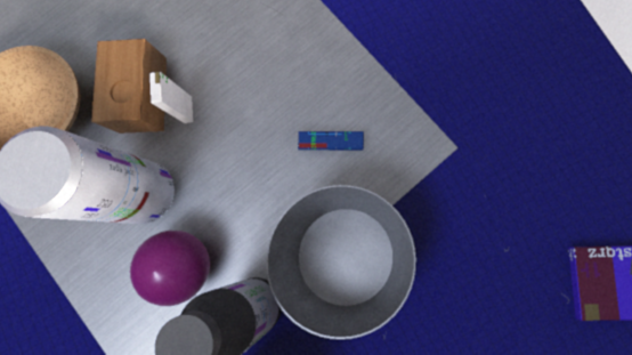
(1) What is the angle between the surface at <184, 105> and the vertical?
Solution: 0 degrees
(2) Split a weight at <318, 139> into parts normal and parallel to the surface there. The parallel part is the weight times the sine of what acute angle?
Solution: 0 degrees
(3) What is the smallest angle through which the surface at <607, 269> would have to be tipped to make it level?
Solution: 0 degrees
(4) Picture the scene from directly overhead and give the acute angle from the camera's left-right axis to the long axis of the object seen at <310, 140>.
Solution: 1 degree
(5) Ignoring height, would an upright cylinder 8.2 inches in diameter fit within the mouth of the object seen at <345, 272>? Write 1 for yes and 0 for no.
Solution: 0
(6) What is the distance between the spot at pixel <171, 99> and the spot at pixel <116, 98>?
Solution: 1.9 inches
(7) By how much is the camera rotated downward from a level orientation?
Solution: 80 degrees
